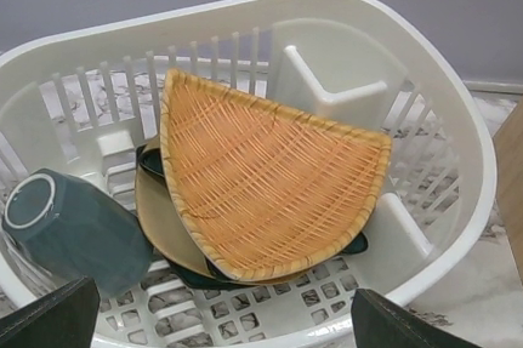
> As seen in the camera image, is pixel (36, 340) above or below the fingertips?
below
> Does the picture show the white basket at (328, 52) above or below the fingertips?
above
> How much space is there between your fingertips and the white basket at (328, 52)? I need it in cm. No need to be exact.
42
